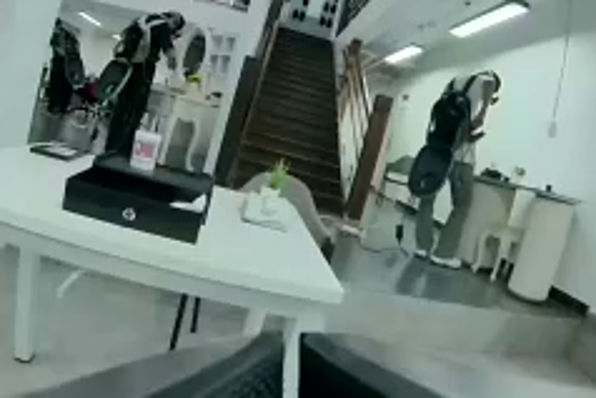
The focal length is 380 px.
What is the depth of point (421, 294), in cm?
211.4
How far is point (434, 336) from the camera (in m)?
2.010
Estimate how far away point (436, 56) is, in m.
5.363
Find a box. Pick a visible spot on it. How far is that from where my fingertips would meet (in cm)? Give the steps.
Where the fingertips would meet: at (315, 321), depth ≈ 11.0 cm
Box: at (138, 199), depth ≈ 59.7 cm
Ahead = object depth - fingertip depth = 59.7 - 11.0 = 48.7 cm
Right of the fingertips ≈ -25.6 cm
Down from the fingertips ≈ 3.1 cm
Distance = √(ahead² + right² + down²) = √(48.7² + (-25.6)² + 3.1²) = 55.1 cm
